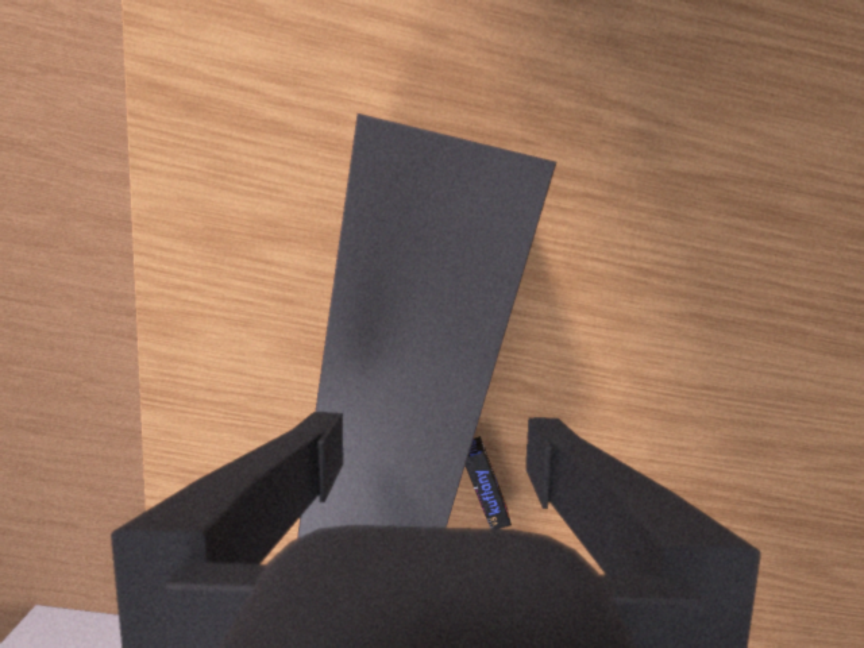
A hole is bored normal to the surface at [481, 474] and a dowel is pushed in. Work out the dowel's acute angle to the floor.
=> ~90 degrees
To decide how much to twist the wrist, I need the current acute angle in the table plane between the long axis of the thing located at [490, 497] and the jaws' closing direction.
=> ~69 degrees
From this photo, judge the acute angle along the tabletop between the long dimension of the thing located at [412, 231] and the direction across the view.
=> ~78 degrees
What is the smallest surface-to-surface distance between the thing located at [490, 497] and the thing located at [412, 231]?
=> ~1.3 centimetres
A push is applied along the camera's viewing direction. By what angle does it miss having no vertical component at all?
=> ~70 degrees
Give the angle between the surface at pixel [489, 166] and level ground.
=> ~0 degrees
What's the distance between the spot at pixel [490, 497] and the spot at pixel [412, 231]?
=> ~18.7 centimetres
